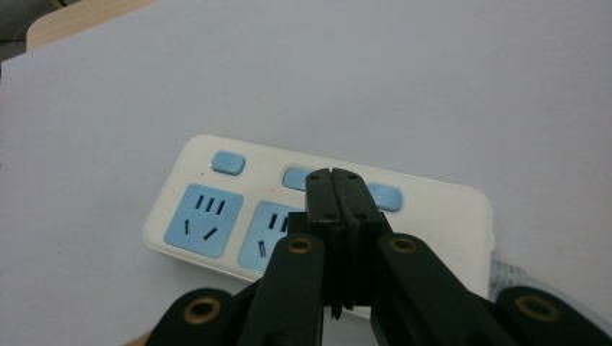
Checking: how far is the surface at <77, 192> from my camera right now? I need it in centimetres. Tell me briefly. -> That's 21.5 centimetres.
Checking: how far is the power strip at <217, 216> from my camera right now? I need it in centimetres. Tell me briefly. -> That's 16.1 centimetres.
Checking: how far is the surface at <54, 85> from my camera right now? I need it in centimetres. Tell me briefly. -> That's 26.7 centimetres.
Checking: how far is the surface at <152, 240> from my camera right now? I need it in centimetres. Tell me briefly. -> That's 16.0 centimetres.
